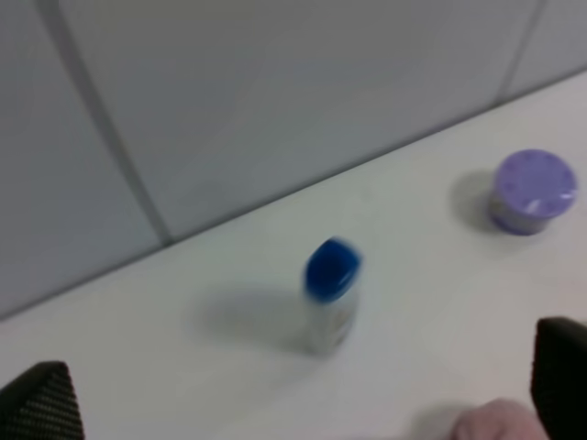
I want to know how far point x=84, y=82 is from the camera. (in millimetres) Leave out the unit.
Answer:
394
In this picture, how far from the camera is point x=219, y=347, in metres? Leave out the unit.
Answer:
0.516
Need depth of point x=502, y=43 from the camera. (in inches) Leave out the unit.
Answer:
22.7
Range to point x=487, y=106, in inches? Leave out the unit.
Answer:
26.0
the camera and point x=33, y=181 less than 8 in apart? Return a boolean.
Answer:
false
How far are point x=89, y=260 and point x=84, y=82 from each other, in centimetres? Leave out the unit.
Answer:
22.0
